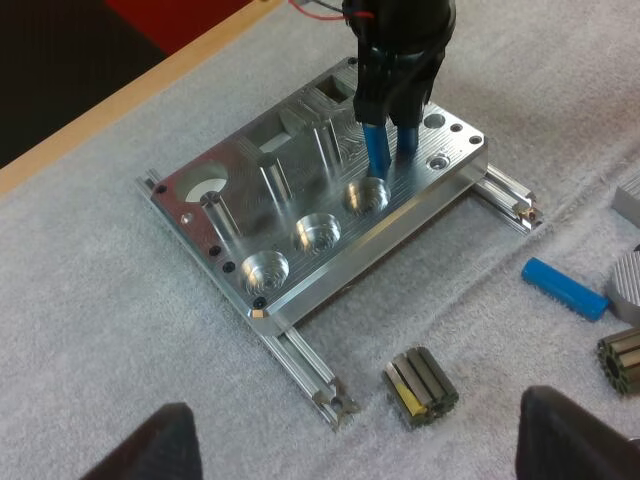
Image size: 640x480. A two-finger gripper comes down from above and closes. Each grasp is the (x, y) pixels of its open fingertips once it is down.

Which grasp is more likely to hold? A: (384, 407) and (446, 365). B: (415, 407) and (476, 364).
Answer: A

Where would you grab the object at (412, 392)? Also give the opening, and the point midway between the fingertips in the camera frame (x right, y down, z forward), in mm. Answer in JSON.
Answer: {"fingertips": [[382, 412], [455, 370]], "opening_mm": 60, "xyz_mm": [61, 98, 427]}

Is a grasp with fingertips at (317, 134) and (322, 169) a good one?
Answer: Yes

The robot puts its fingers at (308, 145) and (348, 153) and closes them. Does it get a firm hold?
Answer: No

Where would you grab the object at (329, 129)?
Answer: [[319, 166], [336, 133]]

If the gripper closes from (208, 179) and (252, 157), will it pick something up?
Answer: No

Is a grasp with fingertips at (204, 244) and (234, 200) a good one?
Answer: Yes

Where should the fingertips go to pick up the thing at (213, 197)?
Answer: [[203, 234], [244, 210]]

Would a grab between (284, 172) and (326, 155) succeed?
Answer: No

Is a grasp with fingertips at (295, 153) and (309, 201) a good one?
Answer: No

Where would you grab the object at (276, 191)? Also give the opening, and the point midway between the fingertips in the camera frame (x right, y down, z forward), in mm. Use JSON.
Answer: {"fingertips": [[256, 194], [299, 176]], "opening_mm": 37, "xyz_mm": [-43, -52, 486]}

